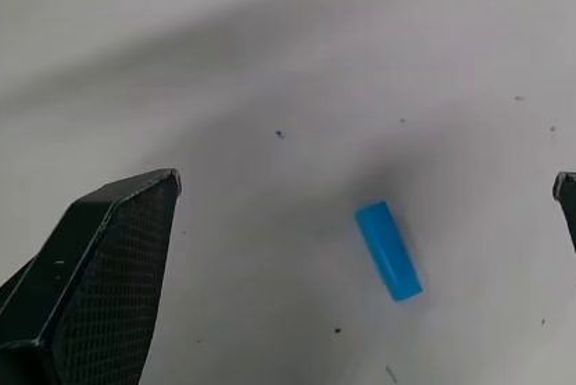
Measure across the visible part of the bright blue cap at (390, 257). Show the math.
Physical size ≈ 3.1 cm
Edge pixels: (369, 206), (407, 296)
Size in the image = √((407 − 369)² + (296 − 206)²) = 98 px
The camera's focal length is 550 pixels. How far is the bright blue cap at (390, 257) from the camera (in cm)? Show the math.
Distance from the camera = focal length × physical size / size in the image = 550 × 3.1 / 98 = 17.4 cm
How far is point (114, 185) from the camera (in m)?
0.088
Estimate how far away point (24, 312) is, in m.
0.060
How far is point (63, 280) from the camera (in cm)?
6.4
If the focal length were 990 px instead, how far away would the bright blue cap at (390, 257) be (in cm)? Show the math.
Distance from the camera = focal length × physical size / size in the image = 990 × 3.1 / 98 = 31.3 cm
